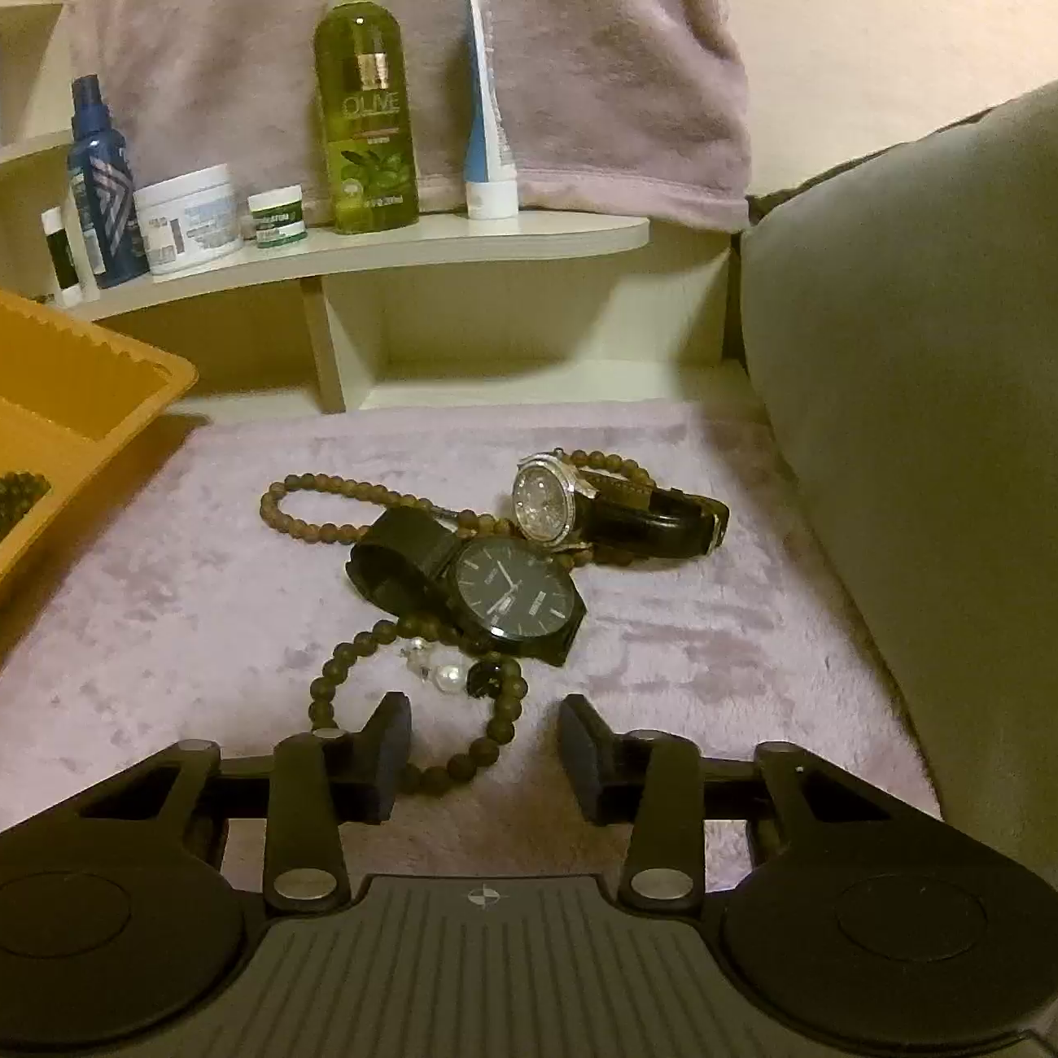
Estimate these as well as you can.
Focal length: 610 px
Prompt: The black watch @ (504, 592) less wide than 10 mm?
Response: nope

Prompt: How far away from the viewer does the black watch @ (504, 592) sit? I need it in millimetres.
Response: It's roughly 191 mm from the lens.

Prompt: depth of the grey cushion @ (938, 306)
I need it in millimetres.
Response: Estimated at 136 mm.

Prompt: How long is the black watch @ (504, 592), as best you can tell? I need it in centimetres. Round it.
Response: Probably 8 cm.

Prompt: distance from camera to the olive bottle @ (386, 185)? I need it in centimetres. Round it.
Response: 28 cm, roughly.

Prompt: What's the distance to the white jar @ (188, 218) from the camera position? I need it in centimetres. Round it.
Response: That's 29 cm.

